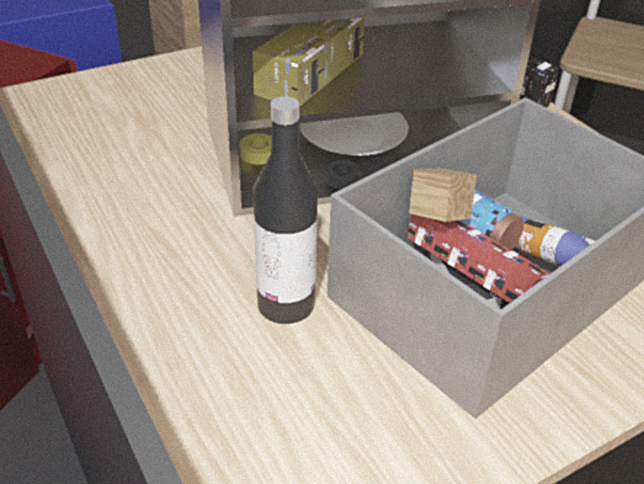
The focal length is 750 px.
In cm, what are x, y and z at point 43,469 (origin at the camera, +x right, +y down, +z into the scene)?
(-62.1, 50.9, 170.3)

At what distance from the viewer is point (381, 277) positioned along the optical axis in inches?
35.12

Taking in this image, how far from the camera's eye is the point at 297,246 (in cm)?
88.9

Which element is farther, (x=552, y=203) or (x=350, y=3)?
(x=552, y=203)

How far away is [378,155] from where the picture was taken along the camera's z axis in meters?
1.250

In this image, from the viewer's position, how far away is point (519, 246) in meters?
1.045

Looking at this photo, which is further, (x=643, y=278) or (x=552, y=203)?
(x=552, y=203)

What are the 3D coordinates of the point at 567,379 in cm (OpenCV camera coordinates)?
(29.8, 16.8, 91.2)

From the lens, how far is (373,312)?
3.072ft

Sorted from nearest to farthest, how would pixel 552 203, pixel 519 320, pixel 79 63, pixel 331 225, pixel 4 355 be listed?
pixel 519 320 < pixel 331 225 < pixel 552 203 < pixel 4 355 < pixel 79 63

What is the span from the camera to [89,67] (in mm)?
2173

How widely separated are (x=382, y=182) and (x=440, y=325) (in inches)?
8.18

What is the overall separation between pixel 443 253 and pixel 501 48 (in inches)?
14.80

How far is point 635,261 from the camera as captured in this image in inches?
38.44

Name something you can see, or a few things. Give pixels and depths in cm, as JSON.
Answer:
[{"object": "bottle", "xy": [549, 243], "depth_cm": 100.6}, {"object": "plate", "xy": [357, 133], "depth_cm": 129.3}, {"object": "block", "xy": [442, 193], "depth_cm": 91.0}]

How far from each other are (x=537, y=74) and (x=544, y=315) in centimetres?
64.5

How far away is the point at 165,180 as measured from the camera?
1202mm

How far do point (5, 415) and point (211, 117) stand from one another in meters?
1.010
